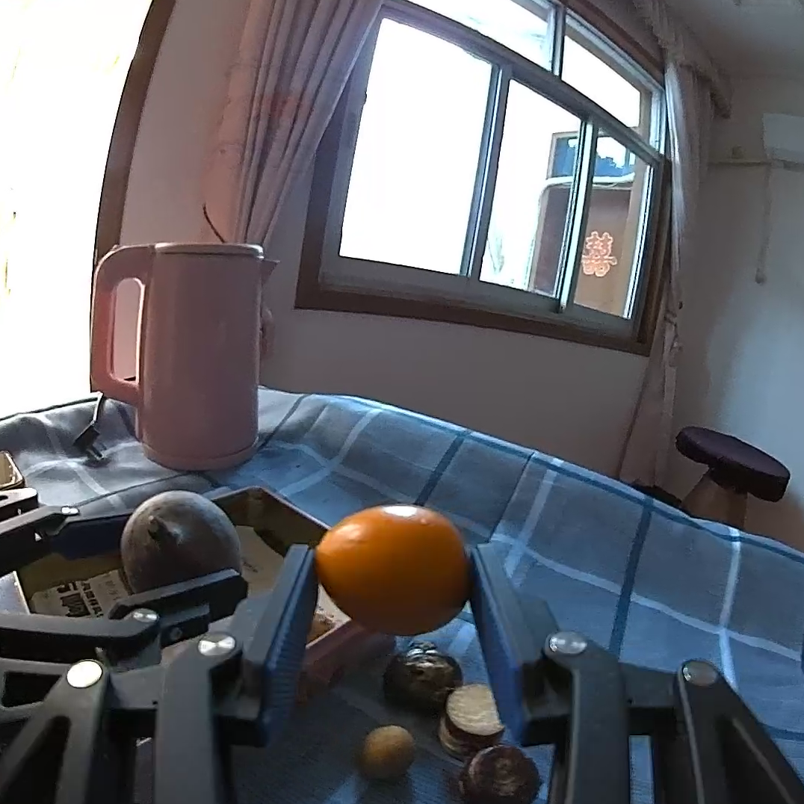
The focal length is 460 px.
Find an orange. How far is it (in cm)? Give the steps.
Position in the image: (392, 569)
Endpoints: (317, 570), (468, 570)
Span in pixels = 468 - 317 = 151 px
Real span ≈ 3.7 cm
Distance = focal length × real span / span in pixels = 460 × 3.7 / 151 = 11.3 cm
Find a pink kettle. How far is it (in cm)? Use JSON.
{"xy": [193, 393], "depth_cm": 42.1}
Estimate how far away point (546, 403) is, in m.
1.836
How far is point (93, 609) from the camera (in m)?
0.230
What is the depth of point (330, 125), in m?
1.016
